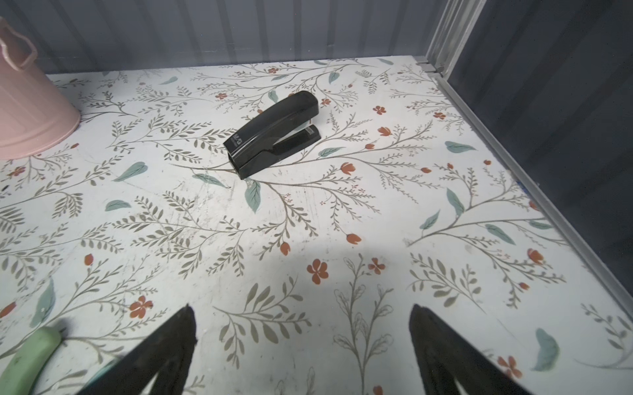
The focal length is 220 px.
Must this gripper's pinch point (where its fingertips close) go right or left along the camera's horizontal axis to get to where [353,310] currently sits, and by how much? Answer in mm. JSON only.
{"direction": "right", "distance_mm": 32}

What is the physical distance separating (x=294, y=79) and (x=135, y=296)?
312 mm

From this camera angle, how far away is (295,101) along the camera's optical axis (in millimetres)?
222

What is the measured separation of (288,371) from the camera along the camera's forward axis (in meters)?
0.138

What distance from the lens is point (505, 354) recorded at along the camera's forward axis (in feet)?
0.472

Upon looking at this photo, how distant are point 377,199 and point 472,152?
134mm

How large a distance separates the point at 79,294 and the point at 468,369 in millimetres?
236

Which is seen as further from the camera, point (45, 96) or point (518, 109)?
point (518, 109)

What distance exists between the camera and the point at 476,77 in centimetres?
34.0

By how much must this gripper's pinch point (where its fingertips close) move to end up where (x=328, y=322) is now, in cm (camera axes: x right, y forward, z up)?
(1.3, 5.8, -3.2)

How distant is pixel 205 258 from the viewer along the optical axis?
0.586ft

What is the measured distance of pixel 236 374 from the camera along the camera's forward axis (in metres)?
0.137

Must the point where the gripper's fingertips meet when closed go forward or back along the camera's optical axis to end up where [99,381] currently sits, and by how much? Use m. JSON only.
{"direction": "back", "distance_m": 0.035}

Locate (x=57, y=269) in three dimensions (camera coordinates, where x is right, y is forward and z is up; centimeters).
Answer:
(-19.5, 17.2, -5.5)

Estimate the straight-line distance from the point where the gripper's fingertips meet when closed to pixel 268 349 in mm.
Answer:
71

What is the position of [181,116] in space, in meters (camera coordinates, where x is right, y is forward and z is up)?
(-0.161, 0.285, 0.094)

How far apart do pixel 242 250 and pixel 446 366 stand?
0.148 m

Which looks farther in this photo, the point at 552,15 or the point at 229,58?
the point at 229,58

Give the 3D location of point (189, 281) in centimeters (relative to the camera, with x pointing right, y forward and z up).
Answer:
(-9.0, 16.8, -6.2)

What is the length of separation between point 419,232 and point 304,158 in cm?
13.1

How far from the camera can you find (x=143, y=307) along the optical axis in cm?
15.8

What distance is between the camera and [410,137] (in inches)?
10.44

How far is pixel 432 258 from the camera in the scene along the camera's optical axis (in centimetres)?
18.0

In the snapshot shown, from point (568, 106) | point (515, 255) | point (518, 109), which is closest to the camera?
point (515, 255)

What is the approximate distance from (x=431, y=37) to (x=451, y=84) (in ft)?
0.282

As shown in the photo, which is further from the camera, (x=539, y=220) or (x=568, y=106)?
(x=568, y=106)

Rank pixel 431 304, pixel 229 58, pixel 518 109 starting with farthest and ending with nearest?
pixel 229 58, pixel 518 109, pixel 431 304
